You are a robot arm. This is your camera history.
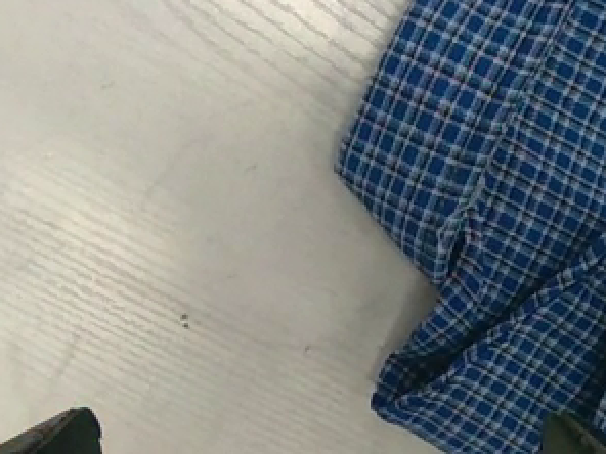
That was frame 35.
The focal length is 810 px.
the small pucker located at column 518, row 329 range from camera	22.6 cm
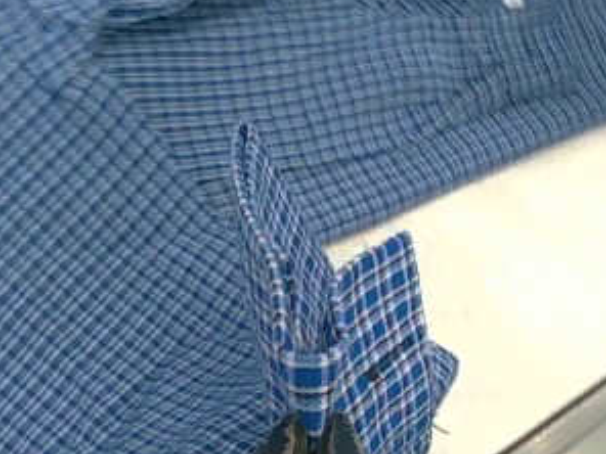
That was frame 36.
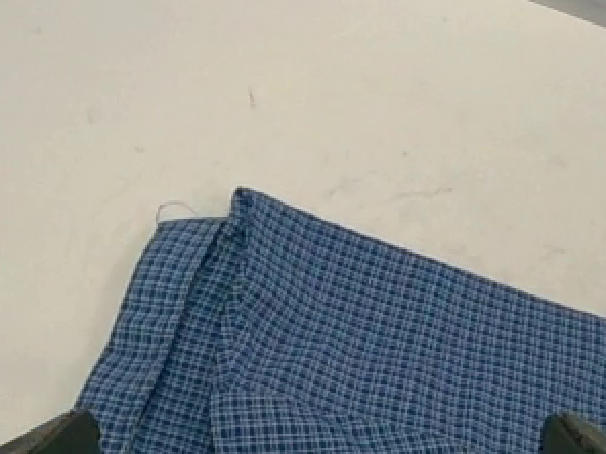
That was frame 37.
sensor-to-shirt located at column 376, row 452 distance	43.0 cm
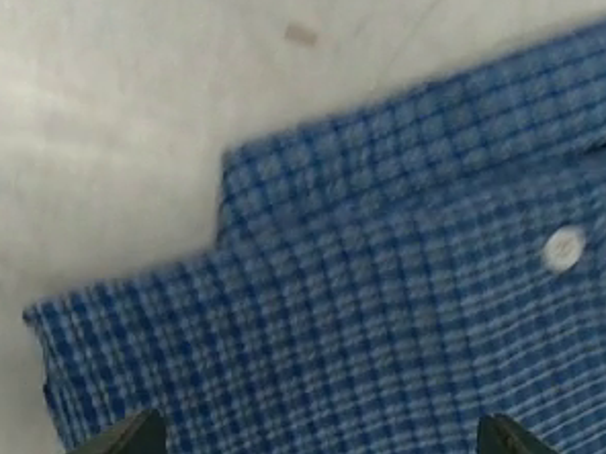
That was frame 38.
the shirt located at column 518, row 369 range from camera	23.9 cm
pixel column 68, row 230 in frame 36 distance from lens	36.6 cm
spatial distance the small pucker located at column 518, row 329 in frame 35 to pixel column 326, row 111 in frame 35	8.3 cm
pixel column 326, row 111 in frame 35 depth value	23.7 cm
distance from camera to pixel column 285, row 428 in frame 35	25.3 cm
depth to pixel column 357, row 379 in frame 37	46.2 cm
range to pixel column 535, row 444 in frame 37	44.6 cm
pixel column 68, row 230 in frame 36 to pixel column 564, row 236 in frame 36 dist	27.5 cm
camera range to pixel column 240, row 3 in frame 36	42.2 cm
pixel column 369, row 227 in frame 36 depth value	42.3 cm
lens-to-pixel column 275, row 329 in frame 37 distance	46.7 cm
